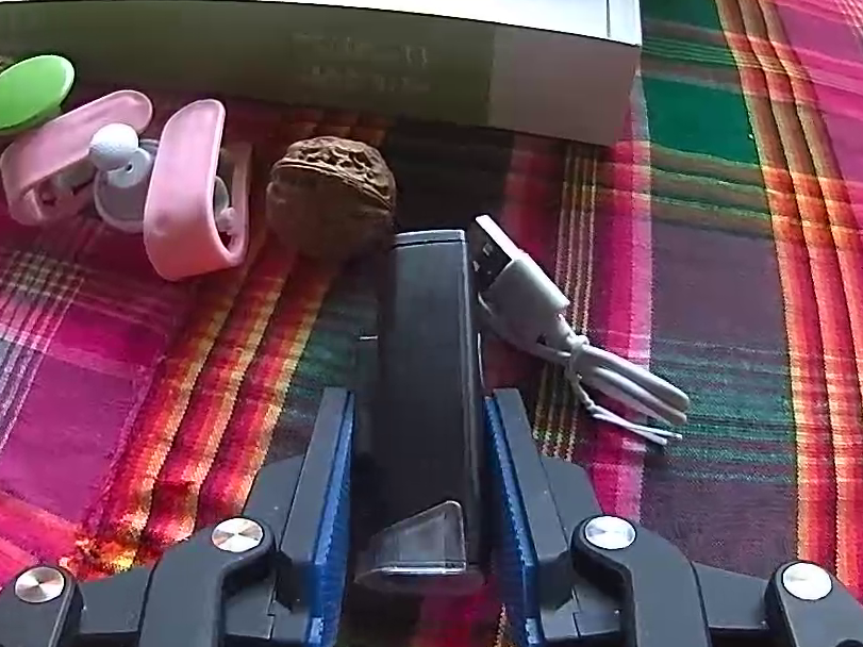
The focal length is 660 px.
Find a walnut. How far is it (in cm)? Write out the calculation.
Pixel: (331, 192)
Endpoints: (266, 194), (394, 207)
Apparent span = sqrt((394 - 266)^2 + (207 - 194)^2) = 129 px
Physical span ≈ 2.9 cm
Distance from the camera = focal length * physical span / apparent span = 660 * 2.9 / 129 = 14.8 cm
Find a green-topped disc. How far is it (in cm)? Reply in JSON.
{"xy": [26, 96], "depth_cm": 15.7}
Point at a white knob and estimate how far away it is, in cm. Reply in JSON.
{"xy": [121, 160], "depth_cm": 14.1}
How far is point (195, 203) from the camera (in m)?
0.138
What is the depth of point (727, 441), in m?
0.125
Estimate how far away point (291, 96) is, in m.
0.189
